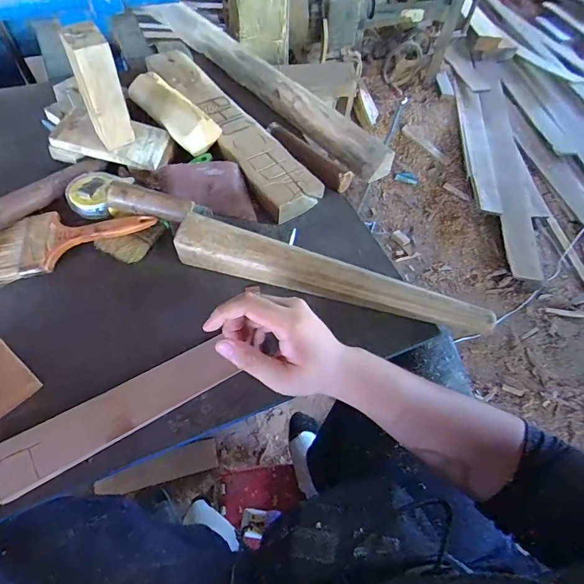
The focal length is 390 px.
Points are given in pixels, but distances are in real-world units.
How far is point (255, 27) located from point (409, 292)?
3.601 ft

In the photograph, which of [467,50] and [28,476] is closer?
[28,476]

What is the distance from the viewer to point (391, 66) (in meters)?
1.96

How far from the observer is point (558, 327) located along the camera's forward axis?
52.62 inches

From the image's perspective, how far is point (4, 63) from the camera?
31.60 inches

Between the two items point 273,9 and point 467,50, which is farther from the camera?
point 467,50

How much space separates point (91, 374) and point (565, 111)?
2.74 meters

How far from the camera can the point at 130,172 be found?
0.53 metres

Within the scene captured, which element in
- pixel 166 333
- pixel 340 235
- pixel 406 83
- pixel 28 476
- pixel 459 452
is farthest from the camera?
pixel 406 83

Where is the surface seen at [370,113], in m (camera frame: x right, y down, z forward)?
(0.372, -0.844, 1.859)

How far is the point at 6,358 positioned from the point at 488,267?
155.1cm

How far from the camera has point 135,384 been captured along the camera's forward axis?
1.262ft

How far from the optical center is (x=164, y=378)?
1.285 ft

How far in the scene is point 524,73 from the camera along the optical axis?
88.92 inches

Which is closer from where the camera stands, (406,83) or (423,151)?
(423,151)

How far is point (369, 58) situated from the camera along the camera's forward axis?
78.38 inches

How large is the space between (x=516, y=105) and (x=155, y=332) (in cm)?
254.0

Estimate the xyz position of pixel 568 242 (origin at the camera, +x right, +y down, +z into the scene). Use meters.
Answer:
(1.128, -0.202, 1.607)

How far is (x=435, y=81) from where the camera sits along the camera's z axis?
7.012ft

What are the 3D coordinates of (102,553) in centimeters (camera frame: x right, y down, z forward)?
(-20.3, 28.1, 42.3)

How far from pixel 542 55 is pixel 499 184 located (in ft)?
3.38

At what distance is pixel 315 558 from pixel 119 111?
0.56 meters

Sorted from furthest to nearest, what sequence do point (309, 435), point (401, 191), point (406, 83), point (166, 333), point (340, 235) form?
point (406, 83) > point (401, 191) > point (309, 435) > point (340, 235) > point (166, 333)
